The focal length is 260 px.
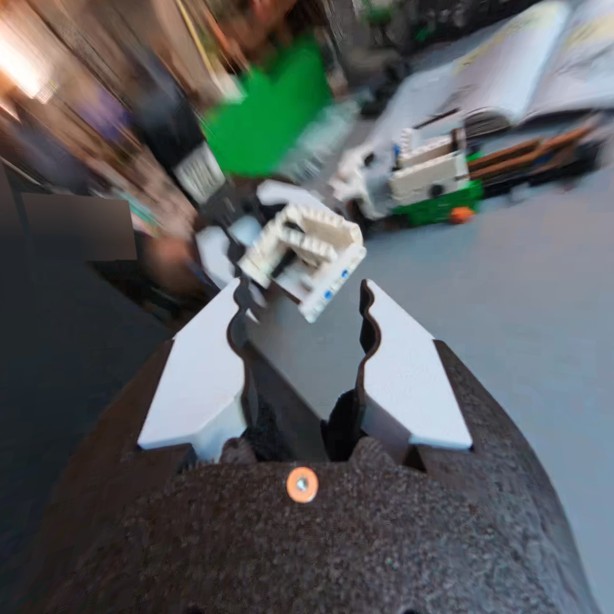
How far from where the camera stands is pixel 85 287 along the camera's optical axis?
0.273 m

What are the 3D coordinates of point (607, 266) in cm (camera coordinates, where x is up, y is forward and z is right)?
(2.6, 16.4, 19.2)

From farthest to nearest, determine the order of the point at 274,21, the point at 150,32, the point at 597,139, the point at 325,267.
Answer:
1. the point at 150,32
2. the point at 274,21
3. the point at 597,139
4. the point at 325,267

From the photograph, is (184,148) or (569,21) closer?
(184,148)

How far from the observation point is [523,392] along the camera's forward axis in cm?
15.5

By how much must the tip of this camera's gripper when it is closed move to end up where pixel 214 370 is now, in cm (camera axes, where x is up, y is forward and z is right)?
(-3.5, -7.3, -2.8)

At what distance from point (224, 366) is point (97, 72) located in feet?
20.722

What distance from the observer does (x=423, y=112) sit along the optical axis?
35.1 cm

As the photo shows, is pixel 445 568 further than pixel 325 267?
No

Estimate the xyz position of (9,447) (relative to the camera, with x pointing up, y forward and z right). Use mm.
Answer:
(-85, 156, -180)

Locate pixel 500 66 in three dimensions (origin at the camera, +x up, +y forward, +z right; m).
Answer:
(0.259, 0.278, 0.209)

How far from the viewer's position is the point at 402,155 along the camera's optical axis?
0.770 ft

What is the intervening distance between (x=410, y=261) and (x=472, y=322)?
84 mm

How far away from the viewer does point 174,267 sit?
0.401 metres

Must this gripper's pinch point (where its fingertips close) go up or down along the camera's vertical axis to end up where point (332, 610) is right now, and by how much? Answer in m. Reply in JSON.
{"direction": "down", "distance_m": 0.058}

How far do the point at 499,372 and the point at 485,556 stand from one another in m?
0.159

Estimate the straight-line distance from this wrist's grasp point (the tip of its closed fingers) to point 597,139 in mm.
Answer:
237

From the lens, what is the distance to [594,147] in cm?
18.8

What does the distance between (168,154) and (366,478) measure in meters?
0.253

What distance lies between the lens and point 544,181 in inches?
8.43

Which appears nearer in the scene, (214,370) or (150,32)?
(214,370)

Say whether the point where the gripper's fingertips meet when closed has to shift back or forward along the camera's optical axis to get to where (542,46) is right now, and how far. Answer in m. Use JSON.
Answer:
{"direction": "forward", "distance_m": 0.119}

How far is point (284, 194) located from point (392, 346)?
0.574 feet

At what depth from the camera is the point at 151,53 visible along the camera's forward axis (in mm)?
3826

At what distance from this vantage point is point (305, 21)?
10.778ft

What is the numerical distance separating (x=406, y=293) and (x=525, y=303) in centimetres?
8.3

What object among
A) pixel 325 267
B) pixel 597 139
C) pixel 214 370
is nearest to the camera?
pixel 214 370
